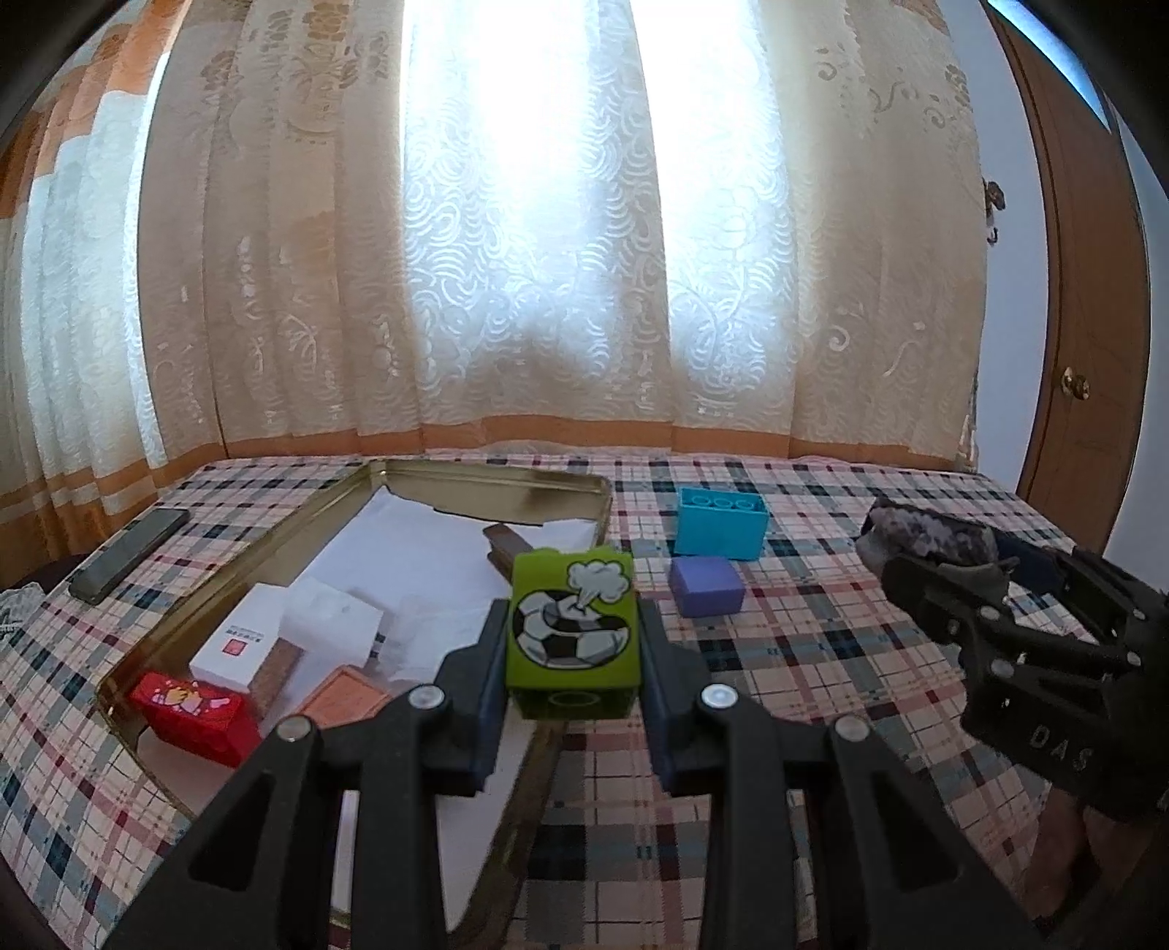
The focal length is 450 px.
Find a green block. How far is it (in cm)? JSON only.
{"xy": [574, 661], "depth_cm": 9.8}
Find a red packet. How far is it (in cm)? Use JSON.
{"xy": [217, 714], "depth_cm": 12.2}
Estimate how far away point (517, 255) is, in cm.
42.3
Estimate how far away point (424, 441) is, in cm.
48.6
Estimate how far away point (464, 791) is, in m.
0.066
